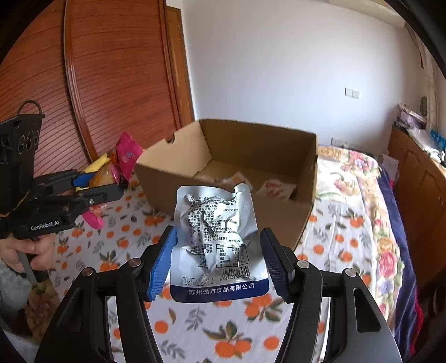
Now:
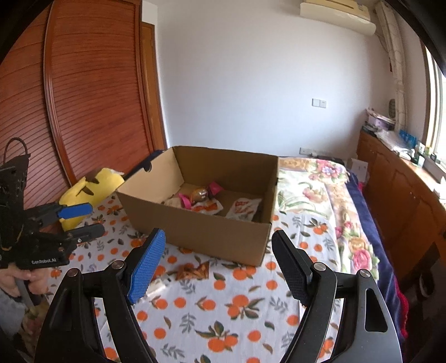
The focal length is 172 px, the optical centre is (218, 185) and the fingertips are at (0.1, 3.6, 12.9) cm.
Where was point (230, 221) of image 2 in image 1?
[264, 199]
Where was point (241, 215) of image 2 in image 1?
[274, 198]
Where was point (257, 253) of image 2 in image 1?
[290, 242]
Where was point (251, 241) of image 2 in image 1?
[287, 224]
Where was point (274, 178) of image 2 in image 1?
[311, 156]
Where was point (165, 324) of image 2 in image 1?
[168, 317]
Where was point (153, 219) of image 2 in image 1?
[172, 195]
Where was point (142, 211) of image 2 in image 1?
[159, 184]
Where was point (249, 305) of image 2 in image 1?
[272, 305]
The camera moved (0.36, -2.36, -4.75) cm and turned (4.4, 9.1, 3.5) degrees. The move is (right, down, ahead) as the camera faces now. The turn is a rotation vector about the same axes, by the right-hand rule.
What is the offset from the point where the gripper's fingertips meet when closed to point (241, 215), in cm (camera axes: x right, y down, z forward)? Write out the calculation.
Match in image 1: (274, 198)
Lens distortion: small
Without the rotation = (274, 198) rotated by (-4.4, -9.1, -3.5) degrees = (246, 208)
Disparity in y = 208 − 215 = -7 px, too small to triangulate
Depth ≈ 37.5 cm
Right of the camera ≈ 5.1 cm
Down from the camera ≈ 6.7 cm
Offset = (right, down, depth) − fingertips = (5.1, 6.7, 37.5) − (0.1, 3.6, 12.9) = (5.0, 3.1, 24.6) cm
Would closing now pinch that exact spot? no
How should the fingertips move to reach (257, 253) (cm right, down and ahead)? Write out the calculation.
Match in image 1: (290, 242)
Lens distortion: too large to triangulate
Depth ≈ 26.1 cm
Right of the camera ≈ 6.3 cm
Down from the camera ≈ 11.2 cm
Offset = (right, down, depth) − fingertips = (6.3, 11.2, 26.1) − (0.1, 3.6, 12.9) = (6.2, 7.6, 13.2) cm
Would closing now pinch that exact spot? no
